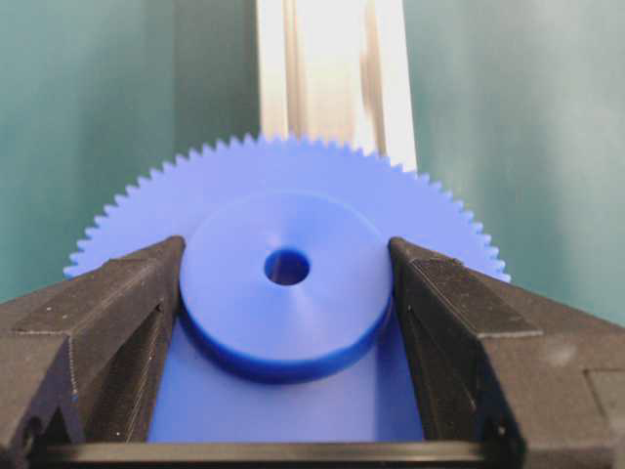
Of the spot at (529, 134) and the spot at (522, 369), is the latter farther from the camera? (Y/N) N
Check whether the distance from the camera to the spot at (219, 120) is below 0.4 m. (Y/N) Y
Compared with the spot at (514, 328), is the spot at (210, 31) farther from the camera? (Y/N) Y
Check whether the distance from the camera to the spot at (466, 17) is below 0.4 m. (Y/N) Y
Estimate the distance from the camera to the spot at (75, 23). 0.241 m
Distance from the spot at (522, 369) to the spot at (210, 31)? 0.185 m
